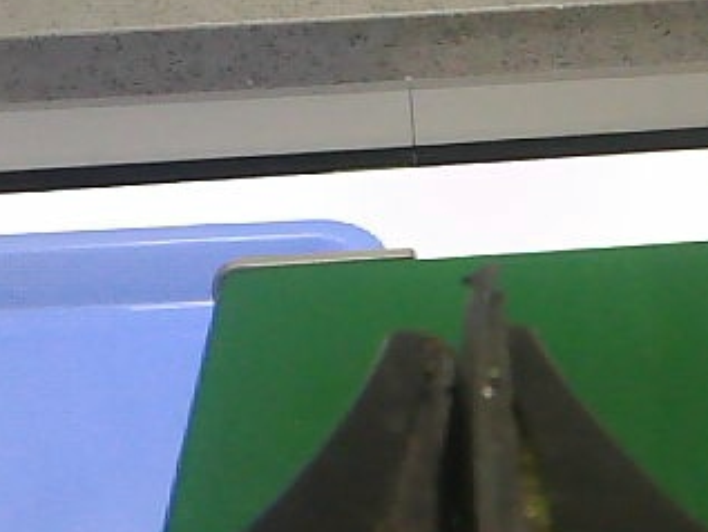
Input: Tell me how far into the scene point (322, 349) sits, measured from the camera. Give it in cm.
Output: 40.4 centimeters
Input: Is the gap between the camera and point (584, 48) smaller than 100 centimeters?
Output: yes
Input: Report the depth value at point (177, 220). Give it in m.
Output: 0.598 meters
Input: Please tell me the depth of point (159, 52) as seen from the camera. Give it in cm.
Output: 57.8 centimeters
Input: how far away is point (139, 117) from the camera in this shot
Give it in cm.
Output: 60.9 centimeters
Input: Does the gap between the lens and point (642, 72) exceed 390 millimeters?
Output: yes
